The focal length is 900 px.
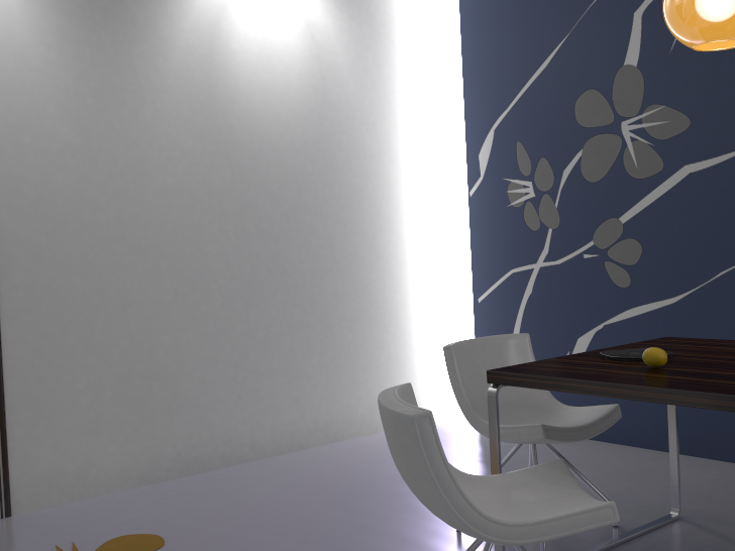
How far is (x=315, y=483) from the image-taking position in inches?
187

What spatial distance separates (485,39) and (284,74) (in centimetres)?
137

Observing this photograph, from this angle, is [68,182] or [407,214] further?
[407,214]

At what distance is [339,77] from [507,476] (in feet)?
11.7

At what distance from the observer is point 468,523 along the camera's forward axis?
2344 mm

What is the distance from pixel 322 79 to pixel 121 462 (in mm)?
2593

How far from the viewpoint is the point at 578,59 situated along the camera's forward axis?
17.3 ft

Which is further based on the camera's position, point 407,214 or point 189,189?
point 407,214

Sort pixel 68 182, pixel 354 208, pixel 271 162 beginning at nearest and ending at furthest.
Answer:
pixel 68 182, pixel 271 162, pixel 354 208

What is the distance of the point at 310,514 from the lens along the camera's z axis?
4.21 metres

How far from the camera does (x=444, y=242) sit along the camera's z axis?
6.33 meters

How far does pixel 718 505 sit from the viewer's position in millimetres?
3954

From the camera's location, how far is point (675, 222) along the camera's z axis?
15.8 ft

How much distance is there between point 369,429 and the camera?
232 inches

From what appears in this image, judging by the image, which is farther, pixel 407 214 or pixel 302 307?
pixel 407 214

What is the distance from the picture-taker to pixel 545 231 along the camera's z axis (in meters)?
5.54

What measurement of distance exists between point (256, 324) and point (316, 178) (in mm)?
1002

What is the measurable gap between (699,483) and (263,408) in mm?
2501

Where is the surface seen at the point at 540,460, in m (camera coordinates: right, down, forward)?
(0.96, 1.03, 4.94)

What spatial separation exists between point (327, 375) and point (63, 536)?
200 cm

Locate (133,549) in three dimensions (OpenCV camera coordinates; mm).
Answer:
(-985, 1158, 3864)

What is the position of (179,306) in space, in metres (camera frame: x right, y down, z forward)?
(-1.05, 0.17, 5.06)

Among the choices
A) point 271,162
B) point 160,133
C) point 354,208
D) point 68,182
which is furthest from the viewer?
point 354,208
